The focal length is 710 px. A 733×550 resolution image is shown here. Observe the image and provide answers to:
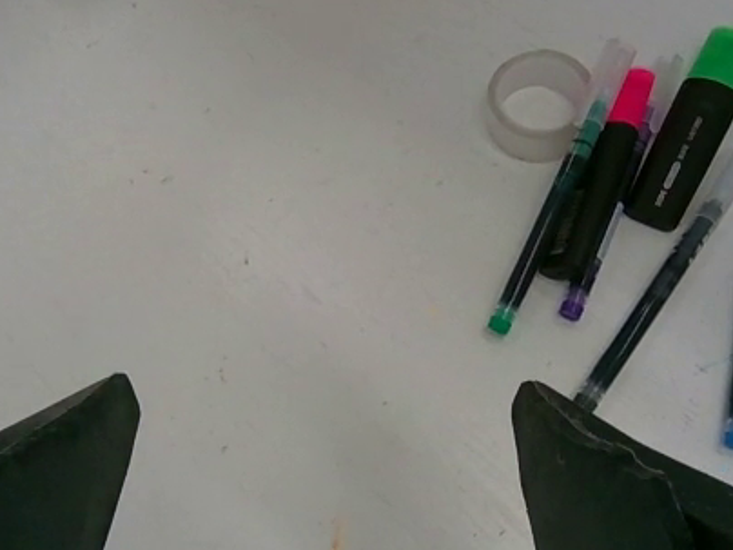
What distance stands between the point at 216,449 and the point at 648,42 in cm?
28.8

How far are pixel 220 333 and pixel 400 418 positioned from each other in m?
0.09

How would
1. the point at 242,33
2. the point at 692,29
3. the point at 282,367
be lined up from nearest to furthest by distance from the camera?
the point at 282,367 < the point at 692,29 < the point at 242,33

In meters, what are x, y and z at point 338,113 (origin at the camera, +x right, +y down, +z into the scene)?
(-0.015, -0.082, 0.370)

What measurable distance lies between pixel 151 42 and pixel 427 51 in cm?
15.7

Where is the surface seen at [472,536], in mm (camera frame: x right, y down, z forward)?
(42, 103, 276)

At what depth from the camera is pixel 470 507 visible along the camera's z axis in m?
0.28

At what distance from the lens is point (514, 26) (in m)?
0.38

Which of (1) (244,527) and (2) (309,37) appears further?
(2) (309,37)

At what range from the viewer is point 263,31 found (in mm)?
400

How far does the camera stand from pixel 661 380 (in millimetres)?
292

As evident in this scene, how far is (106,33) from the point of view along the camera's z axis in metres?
0.41

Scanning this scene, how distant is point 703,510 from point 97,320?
307 mm

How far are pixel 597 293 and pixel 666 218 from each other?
0.04 metres

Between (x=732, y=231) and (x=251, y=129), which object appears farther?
(x=251, y=129)

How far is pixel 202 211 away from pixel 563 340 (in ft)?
0.60

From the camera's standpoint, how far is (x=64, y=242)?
14.10 inches

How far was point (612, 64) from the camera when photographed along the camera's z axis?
358 mm

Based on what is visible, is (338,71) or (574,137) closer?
(574,137)

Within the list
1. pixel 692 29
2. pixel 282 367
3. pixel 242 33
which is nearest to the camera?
pixel 282 367

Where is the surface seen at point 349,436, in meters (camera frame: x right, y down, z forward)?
(-0.007, 0.069, 0.299)

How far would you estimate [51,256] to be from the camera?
35.6 centimetres

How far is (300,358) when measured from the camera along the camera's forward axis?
1.037 feet
